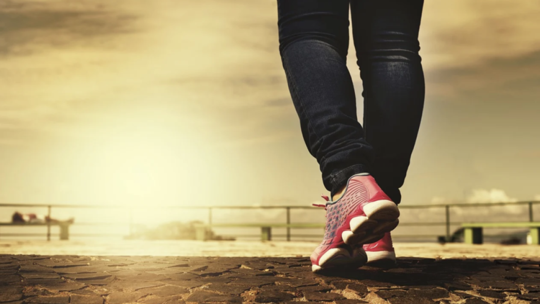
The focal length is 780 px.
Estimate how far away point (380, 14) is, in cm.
178.6
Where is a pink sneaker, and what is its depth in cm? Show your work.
Pixel: (354, 224)
Endpoints: (317, 271), (378, 185)
Size in pixels = sqrt((378 - 317)**2 + (271 - 185)**2) = 105 px
Actual size ~ 21.3 cm
Distance from the camera = focal length * actual size / size in pixels = 780 * 21.3 / 105 = 158.2 cm
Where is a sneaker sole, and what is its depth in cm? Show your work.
Pixel: (372, 223)
Endpoints: (345, 242), (397, 206)
Size in pixels = sqrt((397 - 345)**2 + (242 - 206)**2) = 63 px
Actual size ~ 12.6 cm
Distance from the camera = focal length * actual size / size in pixels = 780 * 12.6 / 63 = 156.0 cm
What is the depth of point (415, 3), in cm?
183.0
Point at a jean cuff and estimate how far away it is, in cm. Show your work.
Pixel: (343, 177)
Endpoints: (326, 188), (364, 165)
Size in pixels = sqrt((364 - 326)**2 + (188 - 165)**2) = 44 px
Actual size ~ 9.3 cm
Distance from the camera = focal length * actual size / size in pixels = 780 * 9.3 / 44 = 164.9 cm
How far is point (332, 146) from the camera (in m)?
1.63
